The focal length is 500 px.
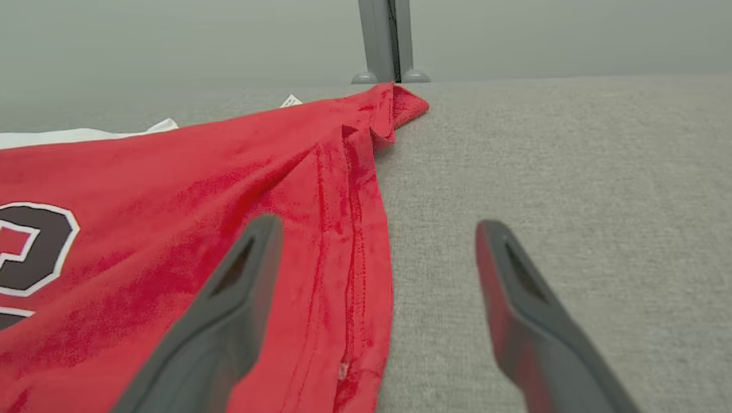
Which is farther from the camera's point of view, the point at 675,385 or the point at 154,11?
the point at 154,11

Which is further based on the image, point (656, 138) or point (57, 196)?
point (656, 138)

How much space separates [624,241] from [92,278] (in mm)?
226

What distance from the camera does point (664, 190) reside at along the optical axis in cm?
23.7

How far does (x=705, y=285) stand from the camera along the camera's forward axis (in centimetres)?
19.0

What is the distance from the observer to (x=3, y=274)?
0.689ft

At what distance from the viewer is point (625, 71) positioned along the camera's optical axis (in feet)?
1.982

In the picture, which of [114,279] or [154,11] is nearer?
[114,279]

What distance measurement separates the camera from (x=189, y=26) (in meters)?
0.682

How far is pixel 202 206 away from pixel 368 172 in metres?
0.080

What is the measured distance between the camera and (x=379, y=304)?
195mm

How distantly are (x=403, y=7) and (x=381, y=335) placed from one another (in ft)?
1.723

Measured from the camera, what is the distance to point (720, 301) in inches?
7.22

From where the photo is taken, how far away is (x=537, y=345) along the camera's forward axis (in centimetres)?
7.7

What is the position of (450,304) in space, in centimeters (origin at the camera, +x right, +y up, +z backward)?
(3.3, -3.9, -19.5)

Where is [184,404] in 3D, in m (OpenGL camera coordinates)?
(-0.024, -0.026, -0.066)

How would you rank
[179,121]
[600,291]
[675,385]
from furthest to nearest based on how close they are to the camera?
[179,121]
[600,291]
[675,385]

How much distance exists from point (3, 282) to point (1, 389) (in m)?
0.053

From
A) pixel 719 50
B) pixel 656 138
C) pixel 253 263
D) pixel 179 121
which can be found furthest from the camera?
pixel 719 50

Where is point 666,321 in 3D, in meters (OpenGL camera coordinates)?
(0.113, -0.043, -0.180)

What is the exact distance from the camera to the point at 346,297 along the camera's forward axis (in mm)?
198

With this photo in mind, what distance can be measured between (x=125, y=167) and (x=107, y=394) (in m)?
0.117

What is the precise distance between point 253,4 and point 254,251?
0.628m
